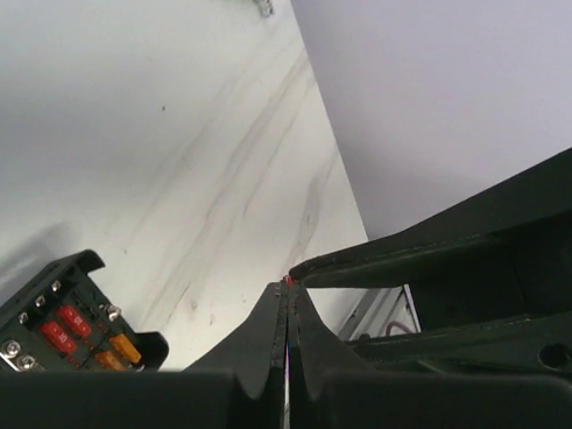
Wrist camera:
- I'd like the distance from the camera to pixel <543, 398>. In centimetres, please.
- It's roughly 3.2 centimetres from the lens.
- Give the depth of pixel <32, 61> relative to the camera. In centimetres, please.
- That's 29.1 centimetres.
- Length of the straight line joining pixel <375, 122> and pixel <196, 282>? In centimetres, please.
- 43.2 centimetres or so.
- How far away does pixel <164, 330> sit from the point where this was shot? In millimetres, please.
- I'd say 330 millimetres.
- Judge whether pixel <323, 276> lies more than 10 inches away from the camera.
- Nope
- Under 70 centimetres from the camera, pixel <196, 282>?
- Yep
